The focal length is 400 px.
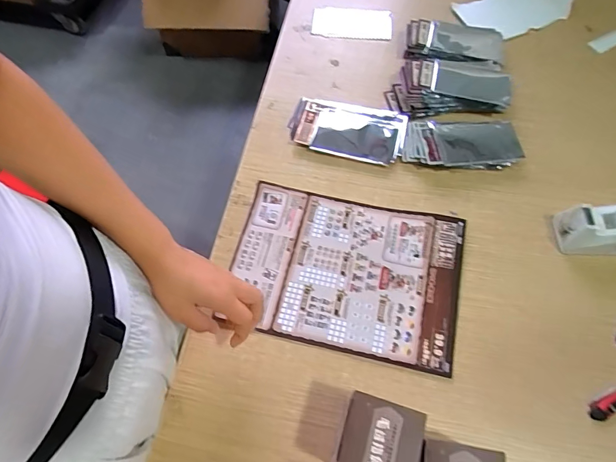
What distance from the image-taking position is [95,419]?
305 millimetres

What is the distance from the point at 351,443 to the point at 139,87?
77.48 inches

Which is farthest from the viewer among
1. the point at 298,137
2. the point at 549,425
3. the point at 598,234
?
the point at 298,137

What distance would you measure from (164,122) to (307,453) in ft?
5.209

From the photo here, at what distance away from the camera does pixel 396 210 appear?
0.569m

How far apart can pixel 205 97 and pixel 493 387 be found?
1820 millimetres

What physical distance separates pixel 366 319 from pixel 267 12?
148.1 cm

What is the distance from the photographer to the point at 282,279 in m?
0.530

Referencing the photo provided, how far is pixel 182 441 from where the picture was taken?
0.447 metres

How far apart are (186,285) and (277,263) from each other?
0.176 m

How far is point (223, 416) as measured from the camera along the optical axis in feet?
1.504

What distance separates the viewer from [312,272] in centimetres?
53.3

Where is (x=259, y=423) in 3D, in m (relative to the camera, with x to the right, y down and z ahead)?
(-0.054, 0.216, 0.455)

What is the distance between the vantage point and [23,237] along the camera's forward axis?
0.267 meters

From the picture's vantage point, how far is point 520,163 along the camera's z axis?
1.989ft

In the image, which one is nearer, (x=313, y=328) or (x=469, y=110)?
(x=313, y=328)

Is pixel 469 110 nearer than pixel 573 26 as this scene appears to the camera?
Yes

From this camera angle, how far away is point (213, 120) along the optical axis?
1.707 meters

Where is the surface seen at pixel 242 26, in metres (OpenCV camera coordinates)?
(-0.259, -0.814, 1.610)

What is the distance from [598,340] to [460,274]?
0.175m

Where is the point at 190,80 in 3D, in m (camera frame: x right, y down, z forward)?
(-0.556, -0.714, 1.922)

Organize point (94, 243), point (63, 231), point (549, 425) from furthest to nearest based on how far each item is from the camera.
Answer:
point (549, 425) > point (94, 243) > point (63, 231)

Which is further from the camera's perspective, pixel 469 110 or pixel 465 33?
pixel 465 33
